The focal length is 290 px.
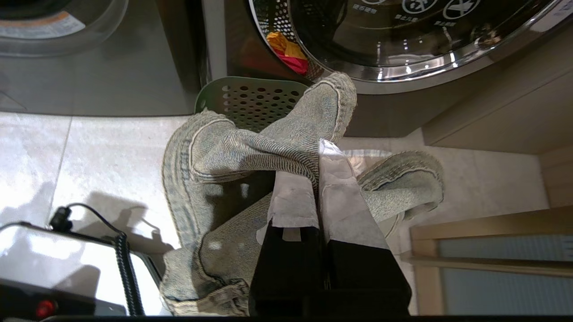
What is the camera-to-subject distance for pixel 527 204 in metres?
1.085

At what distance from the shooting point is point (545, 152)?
109.0 cm

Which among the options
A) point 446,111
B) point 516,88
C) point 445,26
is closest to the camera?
point 445,26

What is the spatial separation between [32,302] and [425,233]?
94.2 centimetres

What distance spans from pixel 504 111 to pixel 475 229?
0.340 metres

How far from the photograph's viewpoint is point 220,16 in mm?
523

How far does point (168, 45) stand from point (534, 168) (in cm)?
134.8

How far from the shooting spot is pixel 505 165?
1111 mm

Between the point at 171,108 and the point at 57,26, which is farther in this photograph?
the point at 171,108

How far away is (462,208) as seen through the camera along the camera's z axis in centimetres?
102.5

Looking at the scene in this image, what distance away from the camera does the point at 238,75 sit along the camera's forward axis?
681 millimetres

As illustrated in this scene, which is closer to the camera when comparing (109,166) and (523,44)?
(523,44)

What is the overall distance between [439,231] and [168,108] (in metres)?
0.858

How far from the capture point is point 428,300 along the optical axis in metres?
0.850

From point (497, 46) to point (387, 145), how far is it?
0.508 meters

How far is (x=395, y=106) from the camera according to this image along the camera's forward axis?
2.598 ft

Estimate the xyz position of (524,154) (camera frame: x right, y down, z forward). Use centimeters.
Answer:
(91.2, -3.1, 112.0)

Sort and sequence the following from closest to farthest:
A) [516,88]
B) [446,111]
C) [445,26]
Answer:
[445,26]
[516,88]
[446,111]

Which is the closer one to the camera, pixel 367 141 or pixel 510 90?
pixel 510 90

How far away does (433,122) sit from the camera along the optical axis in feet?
3.254

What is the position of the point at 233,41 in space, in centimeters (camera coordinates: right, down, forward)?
(-10.9, -24.0, 57.6)

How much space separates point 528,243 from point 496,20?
16.96 inches

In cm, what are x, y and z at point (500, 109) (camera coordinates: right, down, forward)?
(56.6, -14.0, 77.3)
